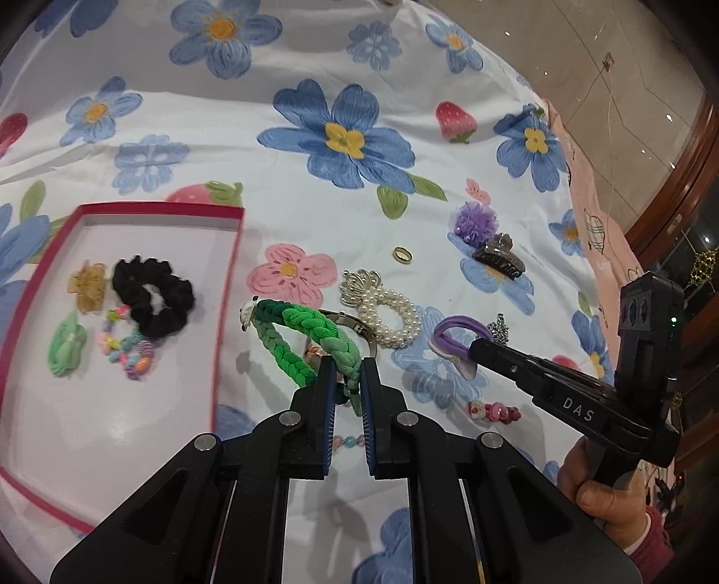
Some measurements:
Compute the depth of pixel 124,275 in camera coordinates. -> That's 17.2 centimetres.
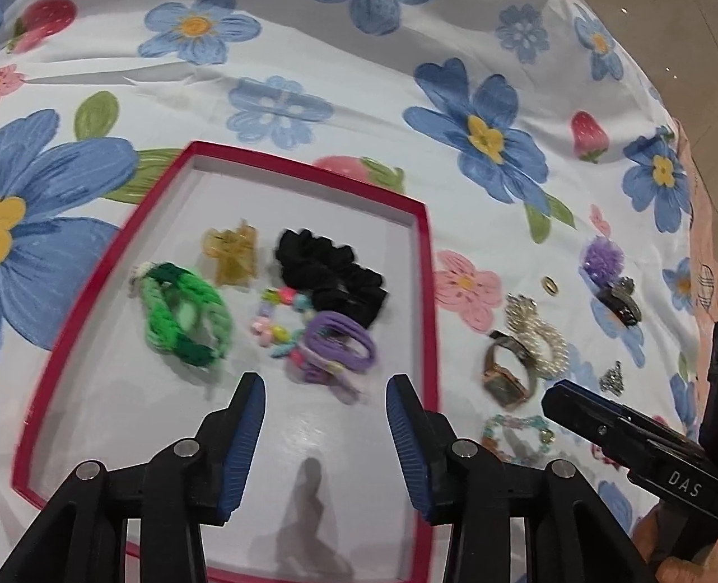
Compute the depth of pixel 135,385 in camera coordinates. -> That's 15.7 centimetres.
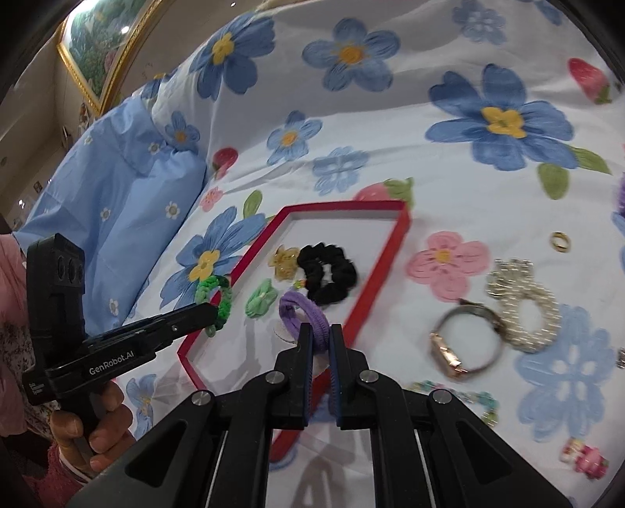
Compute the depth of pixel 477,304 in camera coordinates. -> That's 16.5 centimetres.
